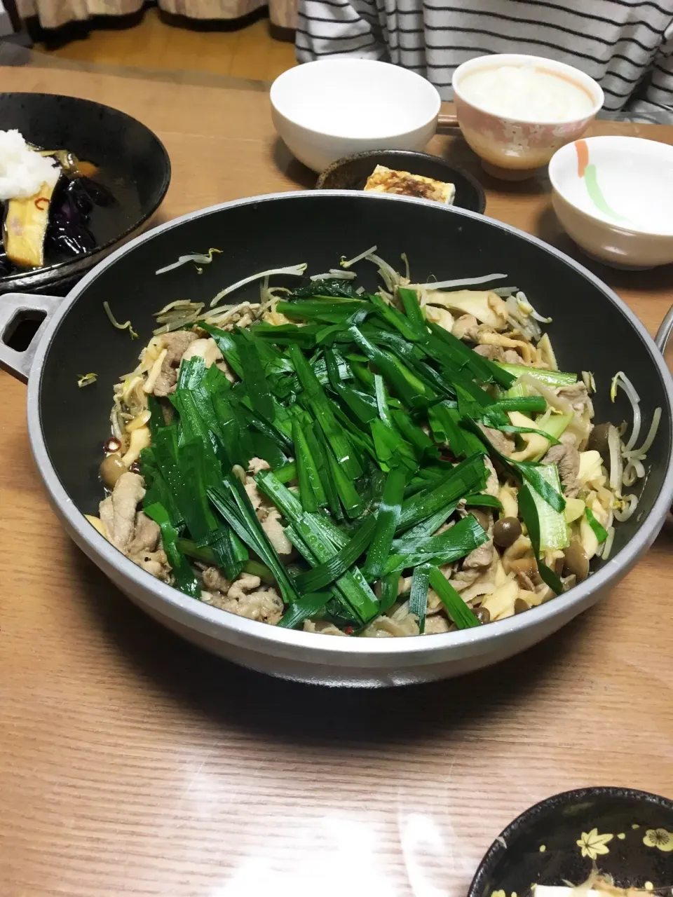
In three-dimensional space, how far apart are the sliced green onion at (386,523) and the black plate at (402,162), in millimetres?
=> Straight line: 311 mm.
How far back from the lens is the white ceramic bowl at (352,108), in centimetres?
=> Roughly 69.7 cm.
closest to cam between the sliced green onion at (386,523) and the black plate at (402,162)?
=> The sliced green onion is nearer the lens.
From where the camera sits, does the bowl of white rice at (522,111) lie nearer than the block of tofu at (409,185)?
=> No
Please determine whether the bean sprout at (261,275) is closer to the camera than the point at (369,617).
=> No
